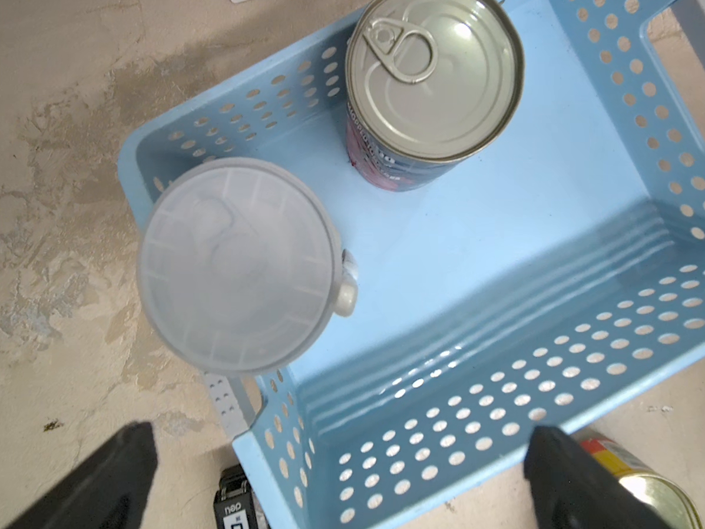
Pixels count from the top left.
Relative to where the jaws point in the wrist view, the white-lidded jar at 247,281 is 0.018 m up.
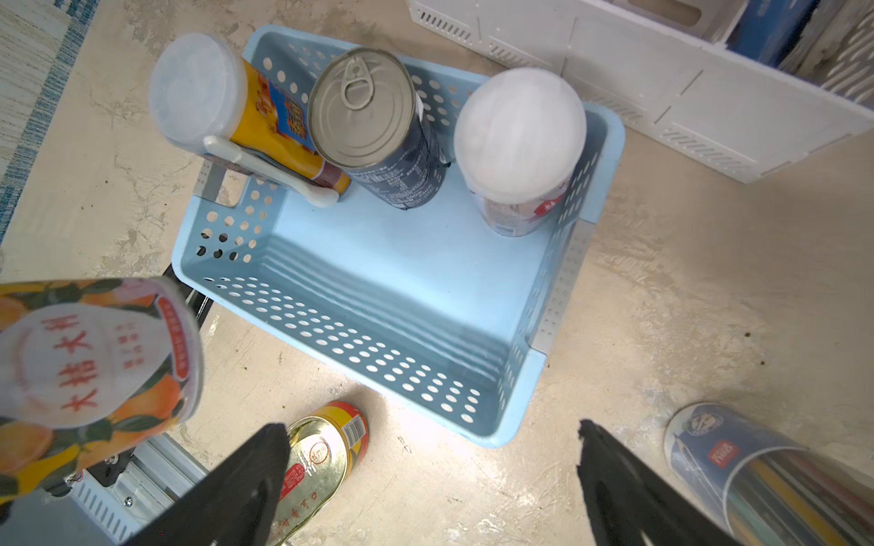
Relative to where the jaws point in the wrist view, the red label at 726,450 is 0.088 m down.
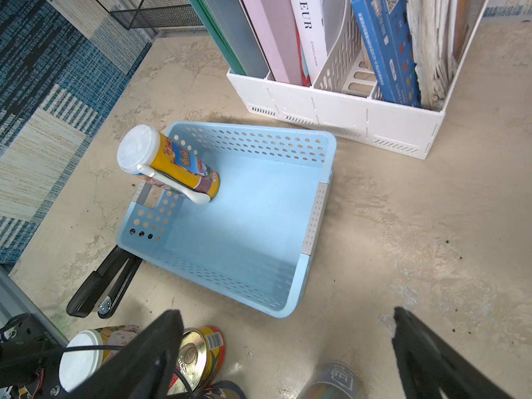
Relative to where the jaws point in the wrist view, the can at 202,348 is 0.202 m down.
